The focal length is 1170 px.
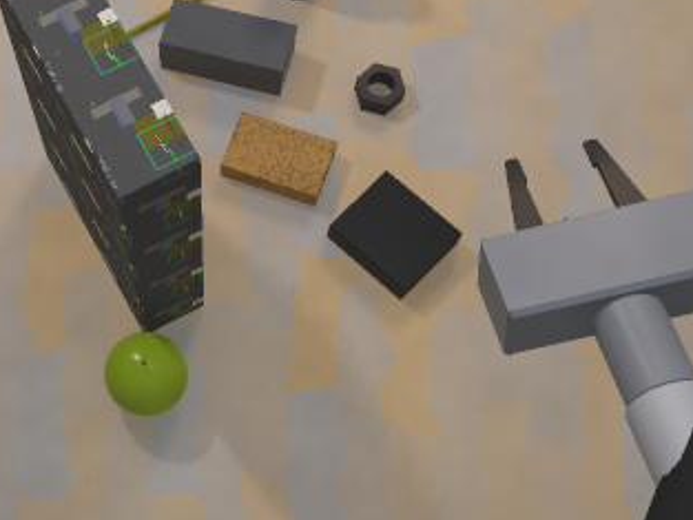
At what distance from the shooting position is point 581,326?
796mm

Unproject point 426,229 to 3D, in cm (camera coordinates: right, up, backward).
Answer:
(6.5, 2.6, -103.4)

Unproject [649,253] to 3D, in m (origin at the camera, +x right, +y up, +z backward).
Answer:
(0.184, 0.003, -0.785)

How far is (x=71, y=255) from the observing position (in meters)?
1.020

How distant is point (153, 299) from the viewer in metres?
0.928

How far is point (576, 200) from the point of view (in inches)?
42.77

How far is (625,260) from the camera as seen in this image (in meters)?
0.784

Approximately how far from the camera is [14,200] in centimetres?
103.2

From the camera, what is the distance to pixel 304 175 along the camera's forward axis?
3.423 feet

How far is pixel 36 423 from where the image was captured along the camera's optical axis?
964mm

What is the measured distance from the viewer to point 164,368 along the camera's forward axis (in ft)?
3.052

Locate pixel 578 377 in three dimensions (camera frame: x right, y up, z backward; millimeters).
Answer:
(188, -99, -1031)
